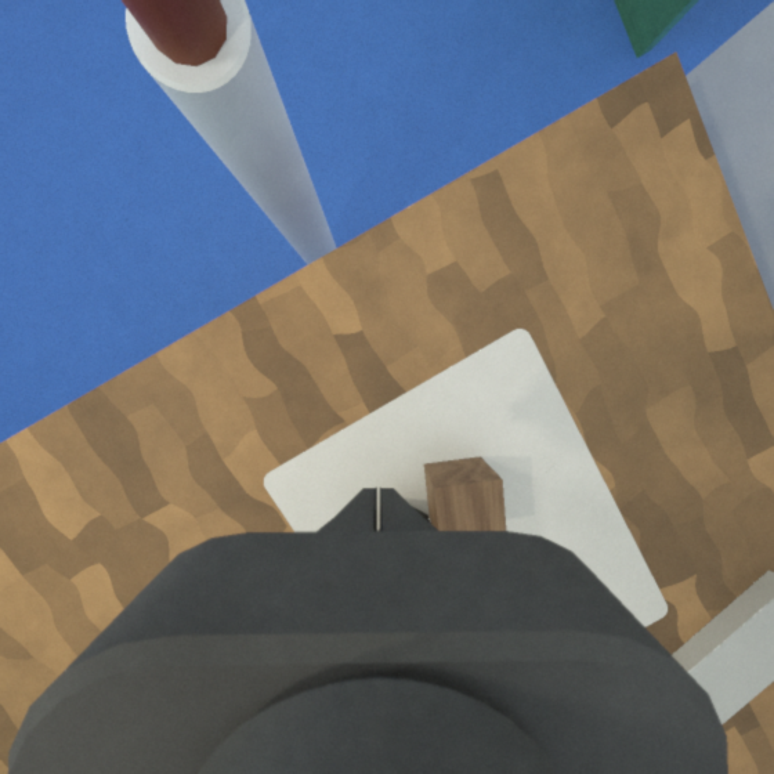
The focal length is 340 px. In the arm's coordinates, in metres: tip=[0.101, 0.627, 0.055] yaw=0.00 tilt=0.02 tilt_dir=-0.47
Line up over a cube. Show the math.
Cube: pixel (465, 495)
Spot straight below the gripper: (374, 422)
Gap right in the image: about 0.071 m
Gap up in the image: about -0.046 m
Image right, in the arm's axes = (cos(yaw), sin(yaw)) = (cos(0.00), sin(0.00)) = (1.000, 0.000)
Image up, in the arm's axes = (-sin(yaw), cos(yaw)) = (0.000, 1.000)
Move = gap right * image right + gap up * image up = 0.071 * (1.000, 0.000) + (-0.046) * (0.000, 1.000) = (0.071, -0.046) m
New position = tip + move = (0.101, 0.627) + (0.071, -0.046) = (0.172, 0.581) m
Length of the move = sqrt(0.071^2 + (-0.046)^2) = 0.085 m
Already lined up (within 0.02 m)? 0.085 >= 0.02, so no
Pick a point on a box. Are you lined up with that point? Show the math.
Box: pixel (734, 650)
Spot straight below the gripper: (374, 422)
Gap right in the image: about 0.362 m
Gap up in the image: about -0.229 m
Image right, in the arm's axes = (cos(yaw), sin(yaw)) = (cos(0.00), sin(0.00)) = (1.000, 0.000)
Image up, in the arm's axes = (-sin(yaw), cos(yaw)) = (0.000, 1.000)
Move = gap right * image right + gap up * image up = 0.362 * (1.000, 0.000) + (-0.229) * (0.000, 1.000) = (0.362, -0.229) m
New position = tip + move = (0.101, 0.627) + (0.362, -0.229) = (0.463, 0.398) m
Length of the move = sqrt(0.362^2 + (-0.229)^2) = 0.428 m
Lined up (within 0.02 m)? 0.428 >= 0.02, so no
